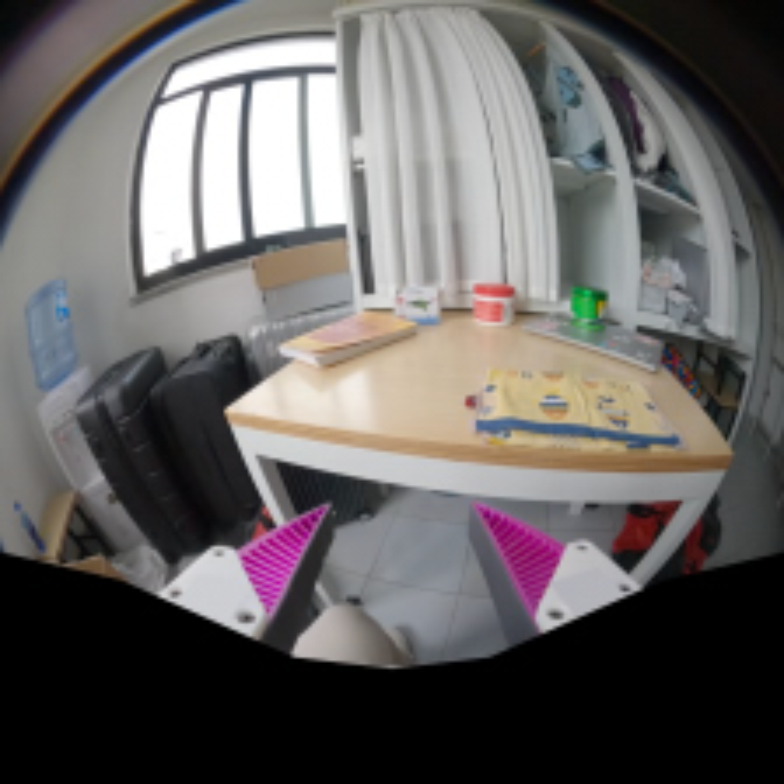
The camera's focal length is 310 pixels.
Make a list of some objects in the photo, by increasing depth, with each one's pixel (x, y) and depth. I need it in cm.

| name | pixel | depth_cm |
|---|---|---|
| yellow folded cloth | [516, 407] | 31.5 |
| silver laptop | [642, 351] | 43.1 |
| green can | [586, 302] | 54.3 |
| book | [358, 334] | 58.9 |
| red and white jar | [491, 302] | 62.7 |
| small white box | [421, 306] | 68.0 |
| black suitcase | [190, 404] | 74.8 |
| red bag | [264, 523] | 85.9 |
| cardboard box | [281, 267] | 91.5 |
| black suitcase | [348, 498] | 105.8 |

